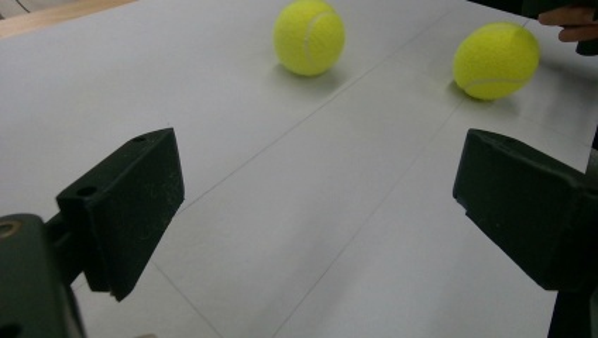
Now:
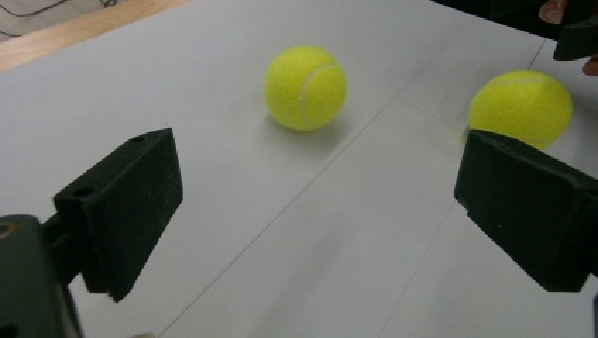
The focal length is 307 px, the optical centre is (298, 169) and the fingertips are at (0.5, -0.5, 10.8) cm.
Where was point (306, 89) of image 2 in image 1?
[310, 31]
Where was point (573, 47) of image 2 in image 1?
[535, 4]
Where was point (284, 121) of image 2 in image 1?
[290, 65]
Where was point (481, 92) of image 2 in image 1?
[462, 44]
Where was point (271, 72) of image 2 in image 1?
[280, 19]
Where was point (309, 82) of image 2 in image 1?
[313, 24]
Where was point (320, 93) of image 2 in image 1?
[322, 34]
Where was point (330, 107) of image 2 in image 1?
[330, 49]
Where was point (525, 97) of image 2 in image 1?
[498, 40]
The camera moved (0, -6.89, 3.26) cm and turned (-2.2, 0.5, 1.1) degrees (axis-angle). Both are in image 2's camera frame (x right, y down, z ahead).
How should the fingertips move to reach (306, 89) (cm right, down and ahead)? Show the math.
In image 1: (310, 31)
Lens distortion: small
Corrected for the turn = (310, 31) rotated by (2.2, -0.5, -1.1) degrees = (305, 16)
Parallax in y = 16 - 89 = -73 px
Pixels from centre = 16 - 169 = -153 px
Depth = (focal length * move down - pixels from centre * move ahead) / parallax = (307 * (-6.89) - (-153) * 3.26) / (-73) = (-2115.23 - (-498.78)) / (-73) = -1616.45 / (-73) = 22.1 cm
Right of the camera = (x - centre x) * depth / focal length = (306 - 298) * 22.1 / 307 = 0.6 cm
Down from the camera = (y - centre y) * depth / focal length = (89 - 169) * 22.1 / 307 = -5.8 cm
Offset = (right, down, depth) - fingertips = (0.6, -5.8, 22.1) - (0.5, -0.5, 10.8) = (0.1, -5.3, 11.3) cm
Would closing now pinch that exact spot? no
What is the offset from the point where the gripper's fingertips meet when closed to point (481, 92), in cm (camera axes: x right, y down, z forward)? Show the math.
In image 1: (462, 44)
Lens distortion: small
Corrected for the turn = (462, 44) rotated by (2.2, -0.5, -1.1) degrees = (459, 27)
Parallax in y = 27 - 92 = -65 px
Pixels from centre = 27 - 169 = -142 px
Depth = (focal length * move down - pixels from centre * move ahead) / parallax = (307 * (-6.89) - (-142) * 3.26) / (-65) = (-2115.23 - (-462.92)) / (-65) = -1652.31 / (-65) = 25.4 cm
Right of the camera = (x - centre x) * depth / focal length = (481 - 298) * 25.4 / 307 = 15.1 cm
Down from the camera = (y - centre y) * depth / focal length = (92 - 169) * 25.4 / 307 = -6.4 cm
Offset = (right, down, depth) - fingertips = (15.1, -6.4, 25.4) - (0.5, -0.5, 10.8) = (14.6, -5.9, 14.6) cm
Would closing now pinch that exact spot? no
